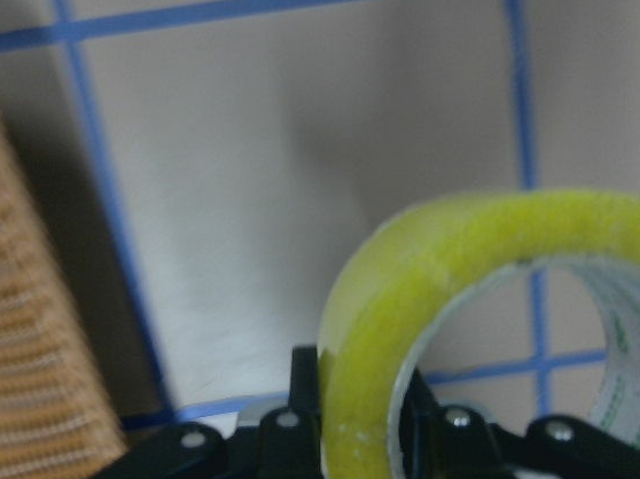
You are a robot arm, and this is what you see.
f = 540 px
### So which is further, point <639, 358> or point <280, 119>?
point <280, 119>

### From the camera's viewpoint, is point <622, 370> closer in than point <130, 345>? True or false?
true

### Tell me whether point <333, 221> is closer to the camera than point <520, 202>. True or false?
false

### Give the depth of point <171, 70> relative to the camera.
295 mm

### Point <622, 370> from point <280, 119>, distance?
208 mm

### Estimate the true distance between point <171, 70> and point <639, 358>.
257 mm

